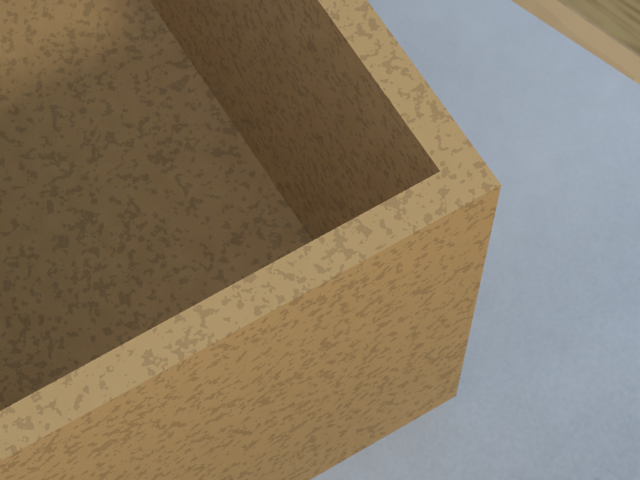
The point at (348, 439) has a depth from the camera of 22.1in.
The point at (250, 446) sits 20.6in from the camera.
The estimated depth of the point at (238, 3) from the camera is 21.7in.
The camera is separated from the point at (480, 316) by 23.4in.
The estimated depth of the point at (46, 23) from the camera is 24.6in.
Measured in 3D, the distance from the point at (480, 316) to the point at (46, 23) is 5.8in.
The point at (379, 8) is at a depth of 24.9in.
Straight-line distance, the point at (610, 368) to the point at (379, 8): 4.9in.
